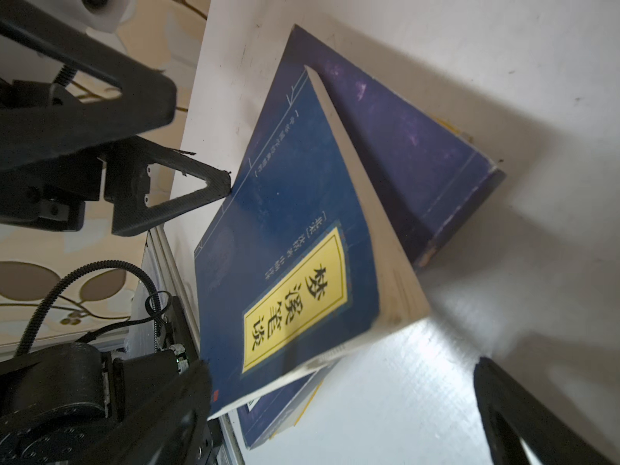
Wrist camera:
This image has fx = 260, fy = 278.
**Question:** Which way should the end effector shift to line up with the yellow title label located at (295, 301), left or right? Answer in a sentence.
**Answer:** The yellow title label located at (295, 301) lies to the gripper's left.

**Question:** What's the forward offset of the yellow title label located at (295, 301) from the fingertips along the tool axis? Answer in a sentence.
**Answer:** For the fingertips to be even with the yellow title label located at (295, 301), the arm must advance 2.6 cm.

